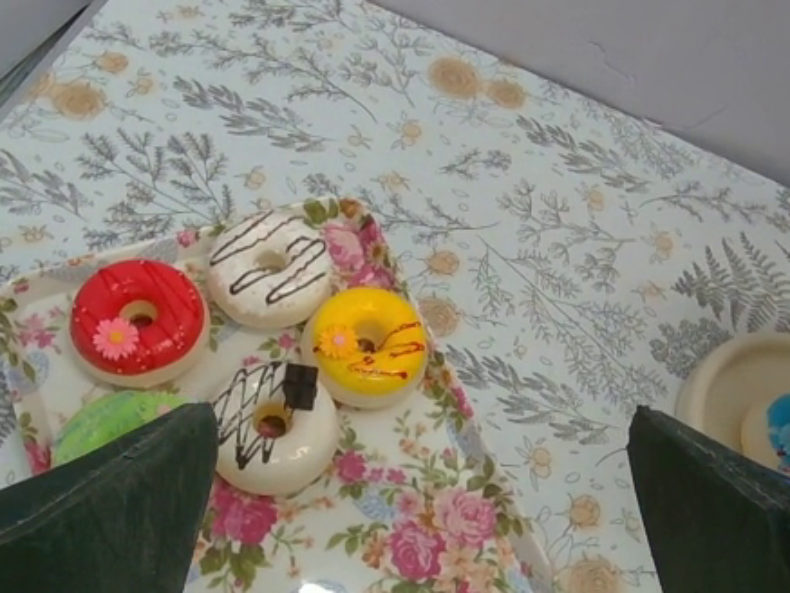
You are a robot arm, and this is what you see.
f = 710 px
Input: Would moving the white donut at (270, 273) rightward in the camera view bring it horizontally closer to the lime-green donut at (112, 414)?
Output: no
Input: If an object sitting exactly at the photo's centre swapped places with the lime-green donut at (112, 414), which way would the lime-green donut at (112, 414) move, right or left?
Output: right
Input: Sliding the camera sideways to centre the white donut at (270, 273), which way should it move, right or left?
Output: left
